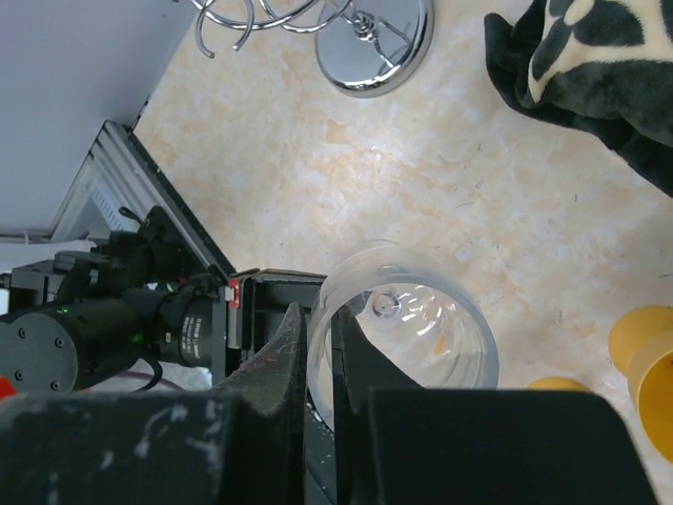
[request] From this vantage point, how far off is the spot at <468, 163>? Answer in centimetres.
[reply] 44 cm.
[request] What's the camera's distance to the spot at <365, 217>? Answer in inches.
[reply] 20 in.
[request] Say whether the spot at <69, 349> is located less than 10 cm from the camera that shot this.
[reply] No.
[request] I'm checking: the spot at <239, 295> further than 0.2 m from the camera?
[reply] Yes.
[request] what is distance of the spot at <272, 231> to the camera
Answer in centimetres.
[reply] 57 cm.
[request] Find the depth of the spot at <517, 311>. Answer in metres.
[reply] 0.42 m.
